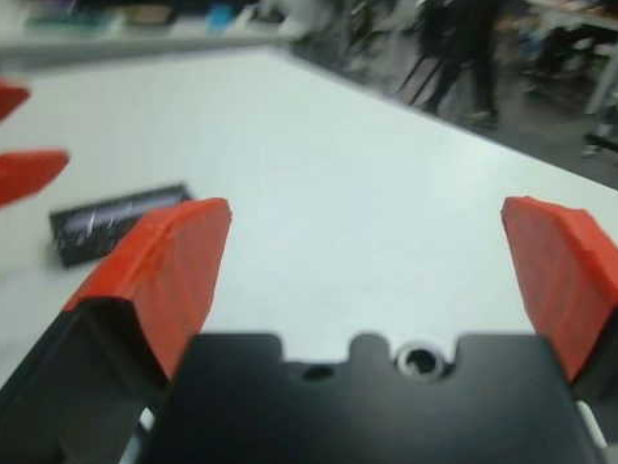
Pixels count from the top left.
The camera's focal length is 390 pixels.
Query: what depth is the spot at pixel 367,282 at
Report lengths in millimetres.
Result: 320 millimetres
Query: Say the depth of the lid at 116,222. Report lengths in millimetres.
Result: 338 millimetres
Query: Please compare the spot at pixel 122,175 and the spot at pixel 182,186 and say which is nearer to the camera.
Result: the spot at pixel 182,186
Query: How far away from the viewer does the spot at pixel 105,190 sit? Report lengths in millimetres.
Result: 429 millimetres
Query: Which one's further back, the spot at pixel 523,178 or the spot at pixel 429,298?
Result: the spot at pixel 523,178
